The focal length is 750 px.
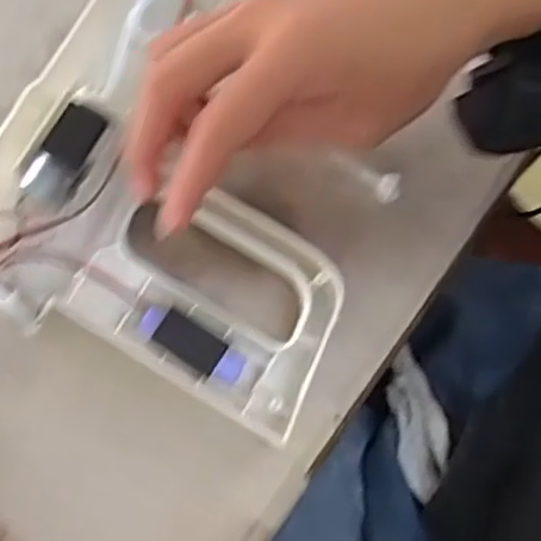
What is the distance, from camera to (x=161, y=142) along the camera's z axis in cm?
28.1

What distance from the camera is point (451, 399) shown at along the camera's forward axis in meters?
0.46

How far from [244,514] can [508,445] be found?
16.6 cm

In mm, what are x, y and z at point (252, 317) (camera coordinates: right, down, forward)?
(-11, 22, 374)

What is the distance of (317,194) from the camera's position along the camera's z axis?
385 millimetres

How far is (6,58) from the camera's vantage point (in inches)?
14.96

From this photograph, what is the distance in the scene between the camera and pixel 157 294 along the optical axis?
34.1 cm

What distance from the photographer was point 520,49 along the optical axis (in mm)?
322

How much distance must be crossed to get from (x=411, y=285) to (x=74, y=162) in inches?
6.94

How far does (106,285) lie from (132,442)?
7.5 cm

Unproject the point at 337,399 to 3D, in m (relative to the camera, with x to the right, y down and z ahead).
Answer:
(0.029, 0.060, 0.371)

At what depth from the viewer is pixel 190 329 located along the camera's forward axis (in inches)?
13.04

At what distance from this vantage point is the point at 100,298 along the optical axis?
33.9cm

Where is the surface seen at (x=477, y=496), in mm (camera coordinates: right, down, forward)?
(108, 120, 438)

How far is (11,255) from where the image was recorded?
1.114ft
